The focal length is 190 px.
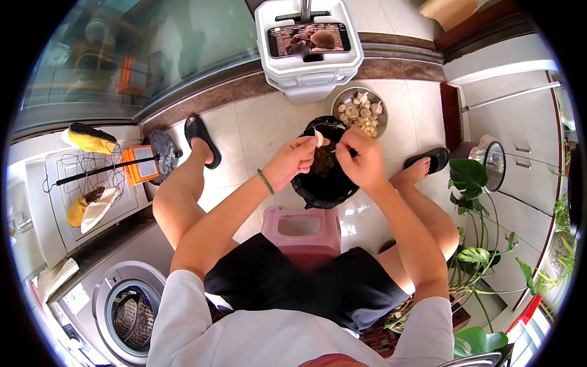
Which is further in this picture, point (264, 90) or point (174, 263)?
point (264, 90)

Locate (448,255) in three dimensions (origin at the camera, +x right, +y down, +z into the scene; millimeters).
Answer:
(350, 148, 305)

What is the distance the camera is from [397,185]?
2.267 ft

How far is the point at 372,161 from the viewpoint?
0.304 metres

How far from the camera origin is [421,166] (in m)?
0.699

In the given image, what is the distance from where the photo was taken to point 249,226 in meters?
0.845

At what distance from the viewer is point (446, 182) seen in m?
0.778

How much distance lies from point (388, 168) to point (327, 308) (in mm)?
632

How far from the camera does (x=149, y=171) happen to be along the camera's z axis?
0.718m

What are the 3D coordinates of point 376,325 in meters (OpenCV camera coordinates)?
(0.370, 0.618, 0.639)

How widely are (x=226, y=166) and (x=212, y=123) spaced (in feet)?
0.714

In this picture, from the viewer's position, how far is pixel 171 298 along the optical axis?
0.215 meters

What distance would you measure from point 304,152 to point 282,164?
4.6 centimetres

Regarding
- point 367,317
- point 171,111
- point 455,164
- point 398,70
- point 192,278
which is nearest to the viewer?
point 192,278

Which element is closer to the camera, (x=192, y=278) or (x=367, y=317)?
(x=192, y=278)

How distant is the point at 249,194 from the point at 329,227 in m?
0.398

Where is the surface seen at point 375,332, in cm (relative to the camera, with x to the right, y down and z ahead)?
(36.7, 65.3, 62.2)

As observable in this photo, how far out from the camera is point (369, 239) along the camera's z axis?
3.124 ft

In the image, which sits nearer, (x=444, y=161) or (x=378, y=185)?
(x=378, y=185)

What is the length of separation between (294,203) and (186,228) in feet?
1.784

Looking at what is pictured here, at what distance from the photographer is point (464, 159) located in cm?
51.2

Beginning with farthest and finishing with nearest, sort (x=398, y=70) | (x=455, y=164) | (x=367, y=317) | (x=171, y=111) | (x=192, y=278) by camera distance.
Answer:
(x=171, y=111) → (x=398, y=70) → (x=455, y=164) → (x=367, y=317) → (x=192, y=278)

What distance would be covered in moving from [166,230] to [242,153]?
0.524m
